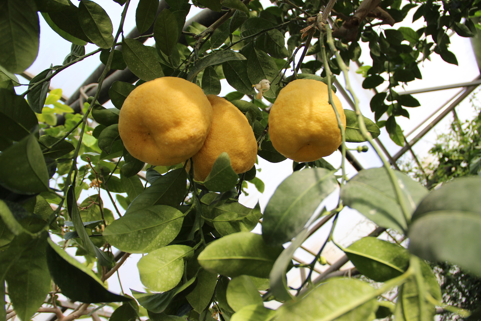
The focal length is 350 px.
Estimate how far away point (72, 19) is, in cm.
45.9
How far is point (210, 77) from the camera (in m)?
0.541
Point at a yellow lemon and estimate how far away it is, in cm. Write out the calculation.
Pixel: (165, 121)
Opposite edges: (123, 144), (206, 97)
Size in the image = √((206 − 123)² + (144 − 97)²) = 95 px
Physical size ≈ 10.6 cm
Depth = focal length × physical size / size in the image = 350 × 10.6 / 95 = 39.1 cm
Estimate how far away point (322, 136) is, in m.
0.387
